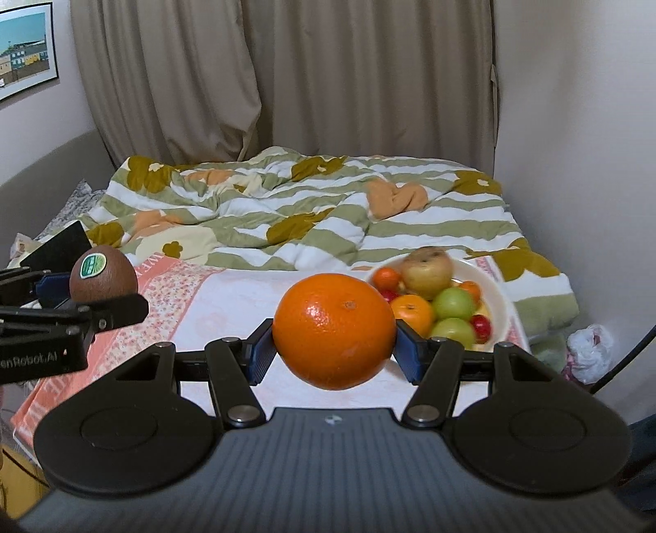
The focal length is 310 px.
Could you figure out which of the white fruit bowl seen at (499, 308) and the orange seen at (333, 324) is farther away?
the white fruit bowl
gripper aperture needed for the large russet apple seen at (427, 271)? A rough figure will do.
around 7 centimeters
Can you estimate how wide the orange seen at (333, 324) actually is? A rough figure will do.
around 5 centimeters
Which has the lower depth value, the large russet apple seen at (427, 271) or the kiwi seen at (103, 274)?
the kiwi
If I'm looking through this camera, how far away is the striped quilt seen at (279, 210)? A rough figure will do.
around 101 centimeters
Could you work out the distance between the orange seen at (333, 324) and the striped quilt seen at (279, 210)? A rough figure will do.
around 93 centimeters
